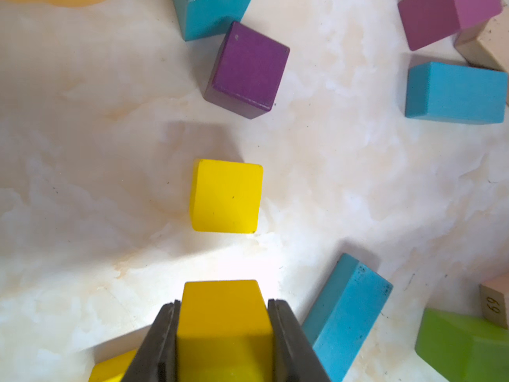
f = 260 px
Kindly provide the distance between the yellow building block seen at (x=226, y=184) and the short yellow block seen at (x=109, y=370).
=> approx 10.6 centimetres
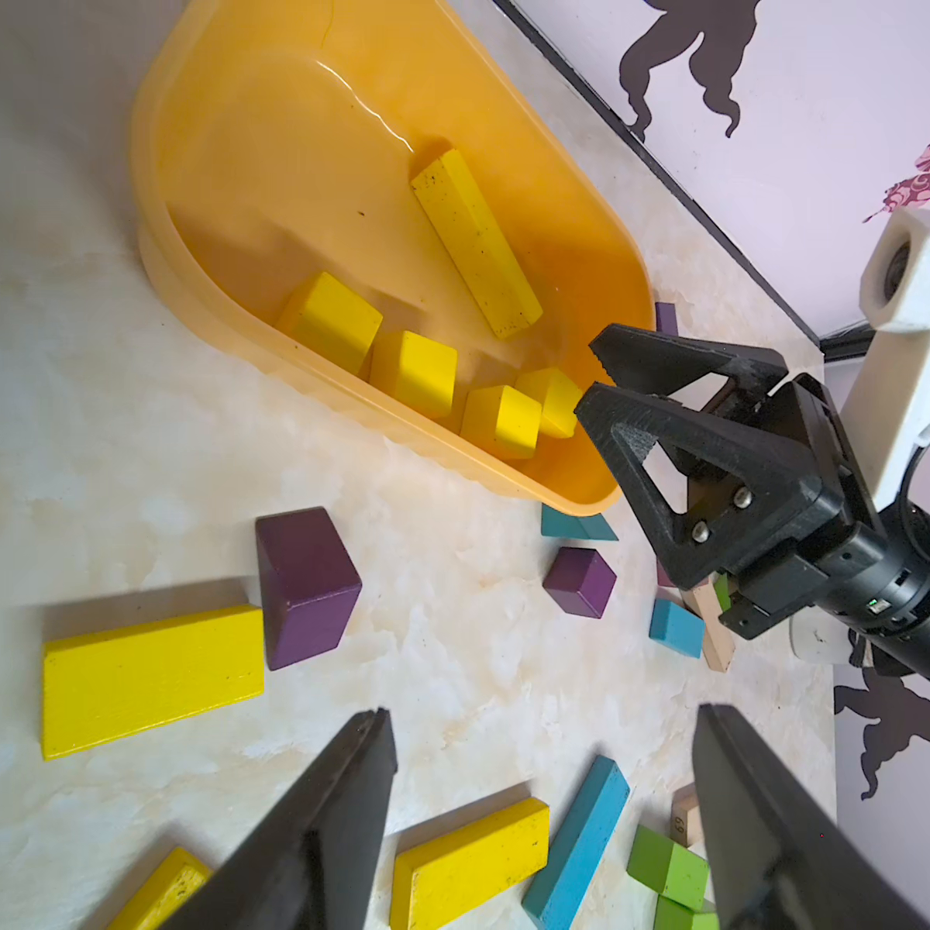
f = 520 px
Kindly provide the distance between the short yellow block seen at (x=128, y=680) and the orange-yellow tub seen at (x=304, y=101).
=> approx 22.5 centimetres
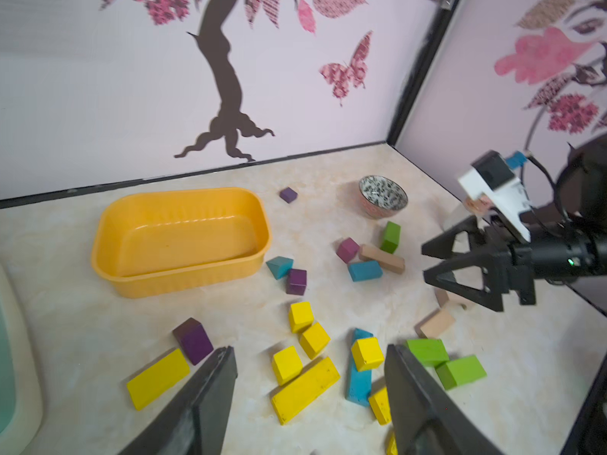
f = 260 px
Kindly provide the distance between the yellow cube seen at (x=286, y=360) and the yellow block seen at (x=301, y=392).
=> approx 4.0 centimetres
